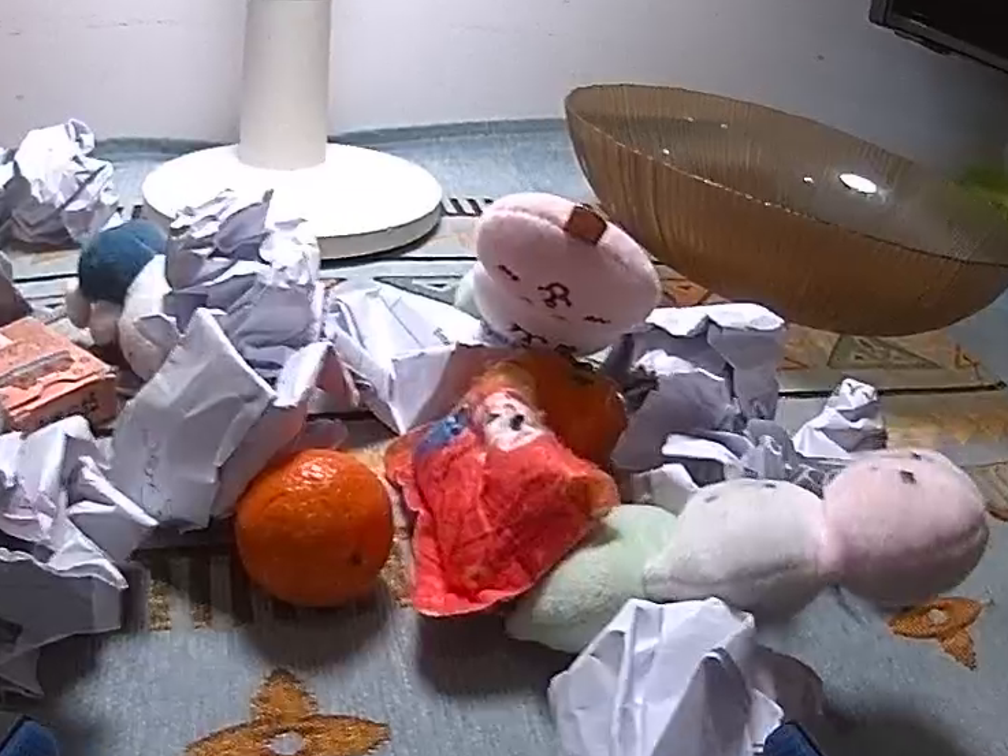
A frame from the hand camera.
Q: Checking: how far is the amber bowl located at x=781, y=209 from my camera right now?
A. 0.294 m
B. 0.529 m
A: A. 0.294 m
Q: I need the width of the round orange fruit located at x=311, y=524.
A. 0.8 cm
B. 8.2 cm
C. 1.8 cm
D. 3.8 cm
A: D. 3.8 cm
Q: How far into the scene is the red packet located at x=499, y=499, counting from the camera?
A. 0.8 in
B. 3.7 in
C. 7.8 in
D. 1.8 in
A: C. 7.8 in
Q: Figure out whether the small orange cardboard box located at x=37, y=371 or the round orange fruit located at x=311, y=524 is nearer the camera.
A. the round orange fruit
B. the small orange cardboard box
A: A. the round orange fruit
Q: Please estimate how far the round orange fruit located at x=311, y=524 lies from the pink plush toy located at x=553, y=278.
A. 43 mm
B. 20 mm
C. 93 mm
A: C. 93 mm
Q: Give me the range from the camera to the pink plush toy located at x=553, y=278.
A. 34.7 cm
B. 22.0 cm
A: B. 22.0 cm
